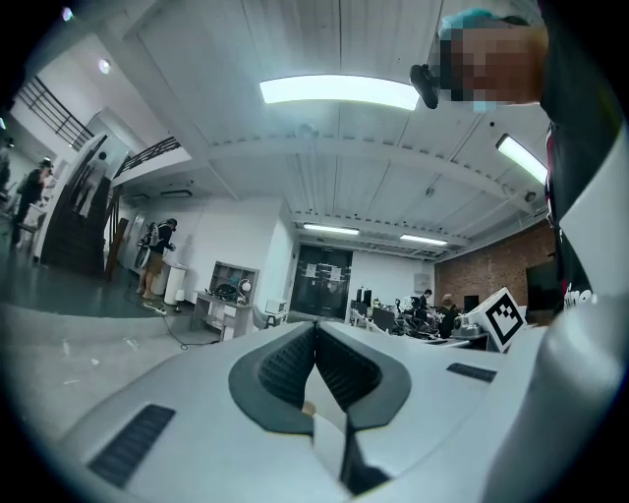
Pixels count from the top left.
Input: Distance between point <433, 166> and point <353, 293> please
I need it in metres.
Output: 4.491 metres.
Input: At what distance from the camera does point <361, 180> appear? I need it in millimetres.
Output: 2402 millimetres.
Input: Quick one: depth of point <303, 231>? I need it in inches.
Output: 193.3 inches.
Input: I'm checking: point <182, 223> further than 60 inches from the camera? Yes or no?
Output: Yes.
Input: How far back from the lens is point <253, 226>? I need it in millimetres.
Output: 2996 millimetres.
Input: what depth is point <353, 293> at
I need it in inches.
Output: 203.1 inches.
